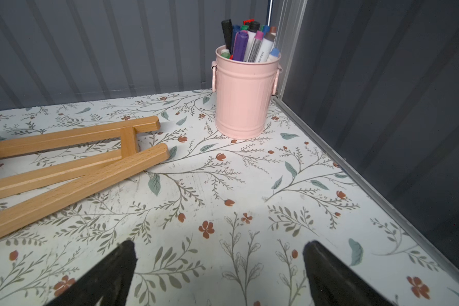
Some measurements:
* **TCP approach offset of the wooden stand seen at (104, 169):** 4.3 inches
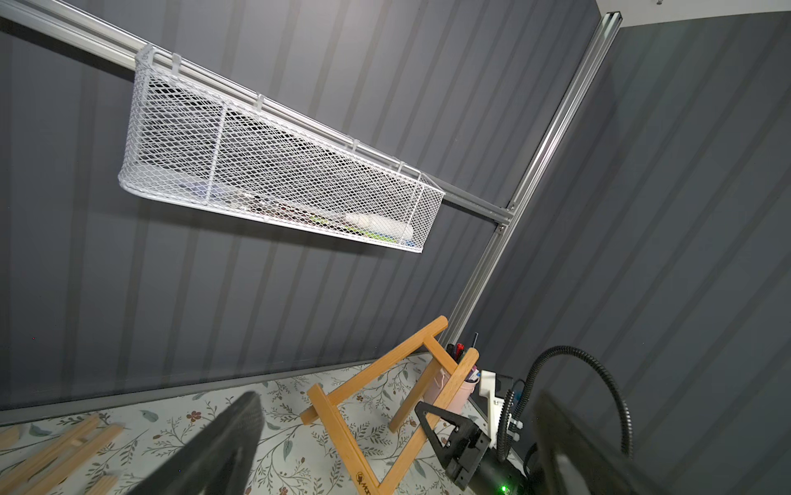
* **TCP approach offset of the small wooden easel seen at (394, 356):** 10.2 inches
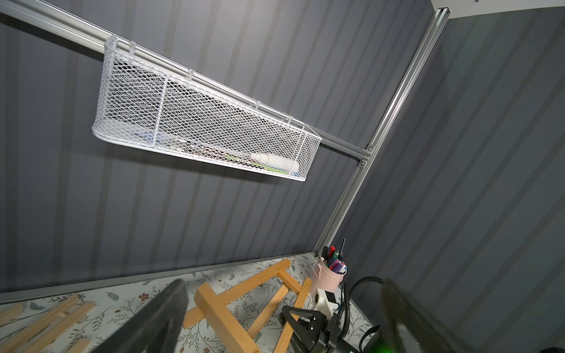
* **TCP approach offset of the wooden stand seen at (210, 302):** 5.5 inches
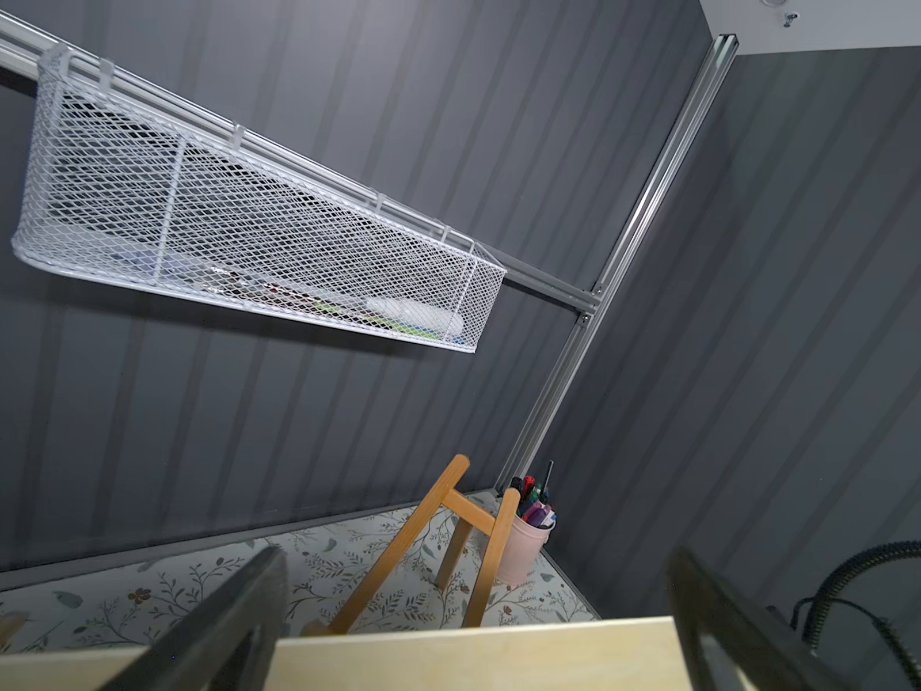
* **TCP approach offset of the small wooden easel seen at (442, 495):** 10.0 inches
